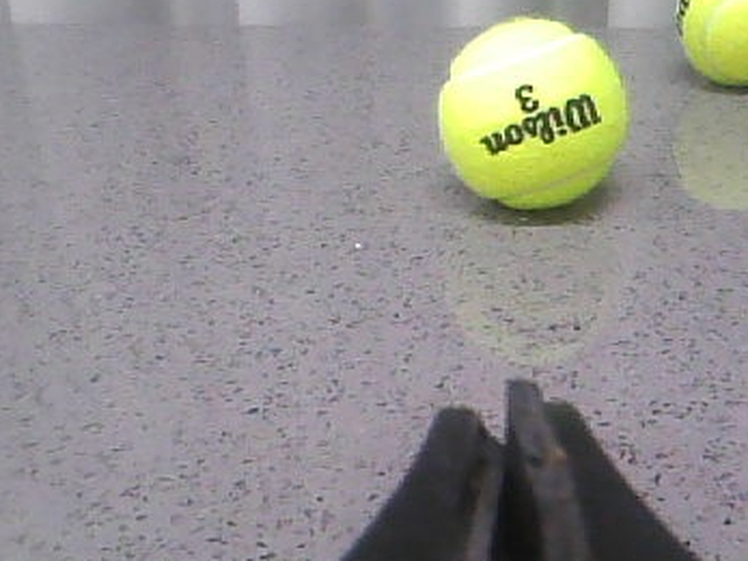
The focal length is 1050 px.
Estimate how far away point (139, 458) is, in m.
0.258
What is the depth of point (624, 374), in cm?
28.6
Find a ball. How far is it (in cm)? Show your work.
Location: (533, 98)
Edge pixels: (490, 198), (574, 30)
Size in pixels = sqrt((574 - 490)^2 + (198 - 30)^2) = 188 px
True size: about 6.6 cm
Depth = focal length * true size / size in pixels = 1050 * 6.6 / 188 = 36.9 cm
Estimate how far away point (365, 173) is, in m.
0.430
